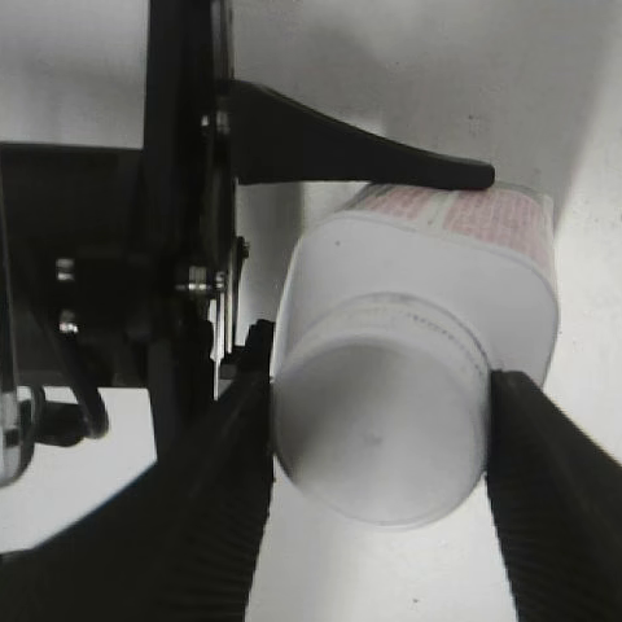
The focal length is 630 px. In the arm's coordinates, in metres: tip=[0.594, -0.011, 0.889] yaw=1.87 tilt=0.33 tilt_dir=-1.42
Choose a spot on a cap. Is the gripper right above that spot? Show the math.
Cap: at (376, 426)
Going straight down, the gripper lands at: (383, 420)
Offset right in the picture ≈ 0.001 m
Offset up in the picture ≈ 0.005 m
Picture right, in the arm's axes = (cos(yaw), sin(yaw)) = (cos(1.87), sin(1.87)) = (-0.295, 0.956)
Picture up, in the arm's axes = (-sin(yaw), cos(yaw)) = (-0.956, -0.295)
Move = offset right × picture right + offset up × picture up = 0.001 × (-0.295, 0.956) + 0.005 × (-0.956, -0.295) = (-0.005, -0.001) m
New position = tip + move = (0.594, -0.011) + (-0.005, -0.001) = (0.589, -0.012) m
Distance to move = √((-0.005)² + (-0.001)²) = 0.005 m
Lined up (within 0.02 m)? 0.005 < 0.02, so yes
